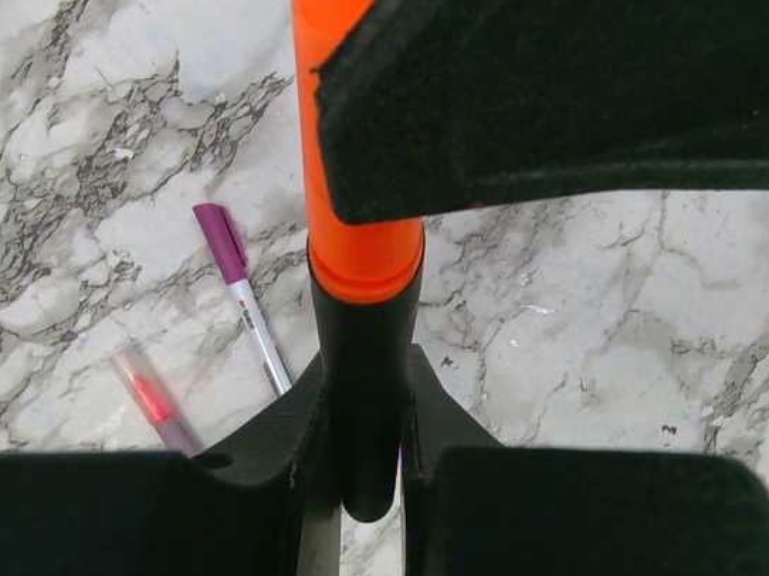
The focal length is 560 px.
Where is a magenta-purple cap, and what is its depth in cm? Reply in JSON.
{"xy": [214, 220], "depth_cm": 27.0}
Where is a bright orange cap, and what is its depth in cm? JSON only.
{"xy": [362, 264], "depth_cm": 7.3}
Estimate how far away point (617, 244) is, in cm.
31.3
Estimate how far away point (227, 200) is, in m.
0.280
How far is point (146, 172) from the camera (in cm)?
27.5
